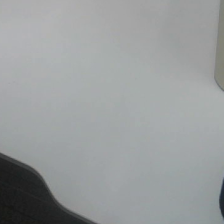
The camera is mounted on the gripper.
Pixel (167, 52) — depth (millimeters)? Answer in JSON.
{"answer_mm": 458}
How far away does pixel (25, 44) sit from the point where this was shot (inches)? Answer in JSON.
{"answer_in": 16.8}
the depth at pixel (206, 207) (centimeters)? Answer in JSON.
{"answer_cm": 34.3}
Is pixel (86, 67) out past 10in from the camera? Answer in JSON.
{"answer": true}
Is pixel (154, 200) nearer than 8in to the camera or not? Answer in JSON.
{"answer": false}
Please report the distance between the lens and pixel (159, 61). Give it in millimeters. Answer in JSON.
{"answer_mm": 446}
